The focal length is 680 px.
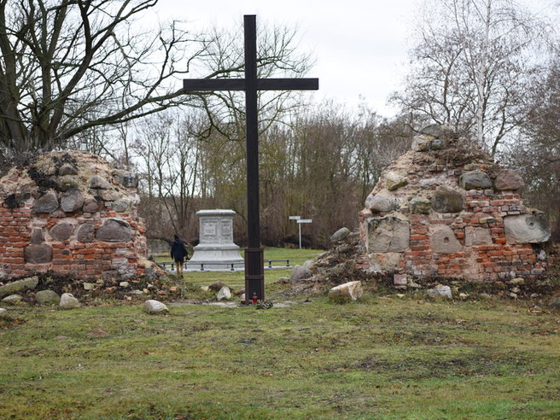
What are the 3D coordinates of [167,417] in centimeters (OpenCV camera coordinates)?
(-75, 138, 451)

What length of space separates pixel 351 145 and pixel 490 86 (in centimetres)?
1218

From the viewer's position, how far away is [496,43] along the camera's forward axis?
22690mm

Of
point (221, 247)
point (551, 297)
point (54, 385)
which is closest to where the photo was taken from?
point (54, 385)

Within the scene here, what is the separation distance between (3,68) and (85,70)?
2.06 m

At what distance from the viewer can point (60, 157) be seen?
12301 mm

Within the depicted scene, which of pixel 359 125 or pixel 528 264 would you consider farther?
pixel 359 125

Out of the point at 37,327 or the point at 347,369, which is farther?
the point at 37,327

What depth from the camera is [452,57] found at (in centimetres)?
2401

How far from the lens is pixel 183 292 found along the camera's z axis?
460 inches

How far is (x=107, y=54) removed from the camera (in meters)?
17.8

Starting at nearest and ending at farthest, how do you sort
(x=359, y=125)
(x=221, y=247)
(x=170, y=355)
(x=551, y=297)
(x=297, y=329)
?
1. (x=170, y=355)
2. (x=297, y=329)
3. (x=551, y=297)
4. (x=221, y=247)
5. (x=359, y=125)

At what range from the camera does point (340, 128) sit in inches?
1424

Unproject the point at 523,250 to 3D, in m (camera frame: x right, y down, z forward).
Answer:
(4.09, 0.68, 11.54)

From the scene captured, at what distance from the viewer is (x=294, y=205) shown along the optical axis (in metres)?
35.3

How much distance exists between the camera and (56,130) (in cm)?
1789

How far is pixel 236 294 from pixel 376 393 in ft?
23.8

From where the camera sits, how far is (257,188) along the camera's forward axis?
10601 mm

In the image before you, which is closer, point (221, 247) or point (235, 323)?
point (235, 323)

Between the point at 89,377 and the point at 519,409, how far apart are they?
346 centimetres

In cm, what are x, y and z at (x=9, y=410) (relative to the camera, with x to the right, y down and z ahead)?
(-186, 138, 459)

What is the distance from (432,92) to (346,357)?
20754 mm

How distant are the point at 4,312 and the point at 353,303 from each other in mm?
5049
